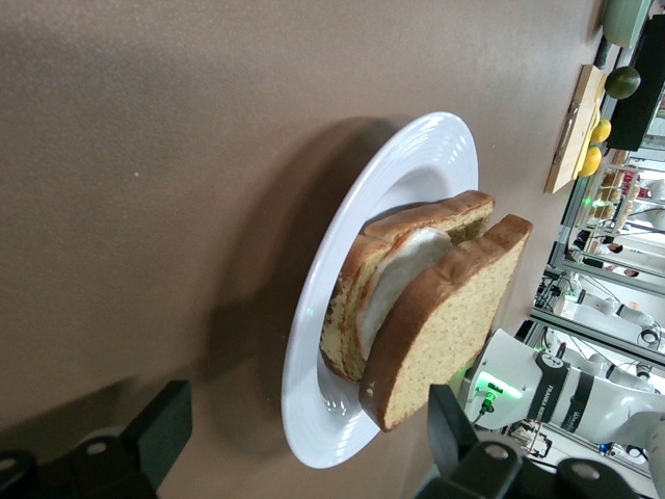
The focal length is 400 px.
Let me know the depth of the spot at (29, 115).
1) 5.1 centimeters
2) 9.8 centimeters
2
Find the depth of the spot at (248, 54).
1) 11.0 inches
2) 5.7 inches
2
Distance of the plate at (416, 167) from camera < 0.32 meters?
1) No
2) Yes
2
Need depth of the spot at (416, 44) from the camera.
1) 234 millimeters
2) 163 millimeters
1
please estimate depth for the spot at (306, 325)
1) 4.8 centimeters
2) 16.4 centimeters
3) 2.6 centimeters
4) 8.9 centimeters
2
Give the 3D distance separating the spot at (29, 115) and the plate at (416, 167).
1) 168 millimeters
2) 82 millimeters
1
